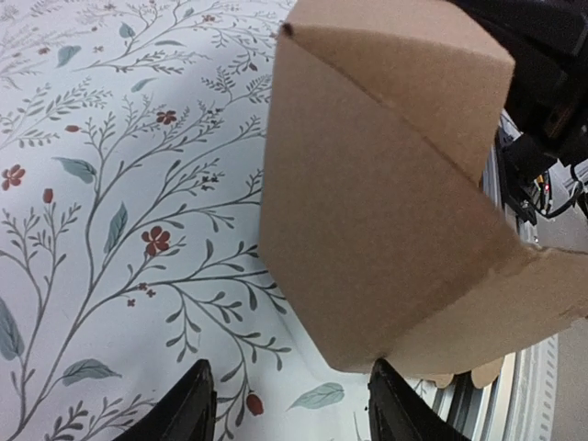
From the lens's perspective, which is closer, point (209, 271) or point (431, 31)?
point (431, 31)

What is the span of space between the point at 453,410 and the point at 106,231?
233mm

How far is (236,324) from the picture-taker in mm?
141

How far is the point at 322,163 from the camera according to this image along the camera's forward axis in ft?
0.253

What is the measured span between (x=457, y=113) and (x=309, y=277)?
73mm

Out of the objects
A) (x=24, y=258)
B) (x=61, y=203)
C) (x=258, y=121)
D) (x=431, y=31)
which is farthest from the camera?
(x=258, y=121)

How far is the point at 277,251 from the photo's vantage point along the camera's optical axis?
12.4 centimetres

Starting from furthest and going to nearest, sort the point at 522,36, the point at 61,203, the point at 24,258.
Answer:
the point at 61,203, the point at 24,258, the point at 522,36

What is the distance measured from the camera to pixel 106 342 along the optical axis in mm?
113

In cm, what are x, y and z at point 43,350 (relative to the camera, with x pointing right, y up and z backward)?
(-10.8, -5.9, -9.8)

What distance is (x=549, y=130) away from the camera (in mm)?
119

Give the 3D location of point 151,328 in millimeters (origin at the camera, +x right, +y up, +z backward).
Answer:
(-63, -50, -124)

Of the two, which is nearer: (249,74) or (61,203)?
(61,203)

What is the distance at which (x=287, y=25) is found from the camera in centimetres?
6.4

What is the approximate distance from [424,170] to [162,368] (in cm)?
12.7

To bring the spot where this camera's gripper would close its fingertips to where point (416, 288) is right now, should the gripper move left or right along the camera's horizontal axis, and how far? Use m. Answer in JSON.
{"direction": "right", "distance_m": 0.029}

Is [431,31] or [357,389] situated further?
[357,389]

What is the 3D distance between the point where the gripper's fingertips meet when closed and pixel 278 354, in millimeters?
50

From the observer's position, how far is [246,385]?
5.02 inches

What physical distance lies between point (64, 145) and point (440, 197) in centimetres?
19.1

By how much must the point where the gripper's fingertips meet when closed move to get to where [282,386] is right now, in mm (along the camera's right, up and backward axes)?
(-5, -28, -40)

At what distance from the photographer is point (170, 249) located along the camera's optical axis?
0.147 m

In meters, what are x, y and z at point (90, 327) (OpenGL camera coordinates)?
(-0.089, -0.049, -0.113)

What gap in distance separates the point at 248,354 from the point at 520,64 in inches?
7.02

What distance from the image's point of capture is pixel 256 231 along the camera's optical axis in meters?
0.172

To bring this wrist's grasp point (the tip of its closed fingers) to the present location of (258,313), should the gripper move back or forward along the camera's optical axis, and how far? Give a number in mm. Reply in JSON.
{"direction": "forward", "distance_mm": 55}
